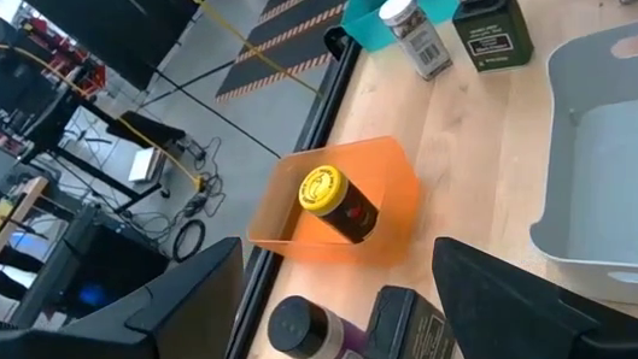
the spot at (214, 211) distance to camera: 2.4 m
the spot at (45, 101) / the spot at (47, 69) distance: 0.2 m
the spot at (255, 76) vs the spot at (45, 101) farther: the spot at (255, 76)
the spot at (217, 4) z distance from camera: 5.2 m
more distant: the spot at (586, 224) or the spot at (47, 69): the spot at (47, 69)
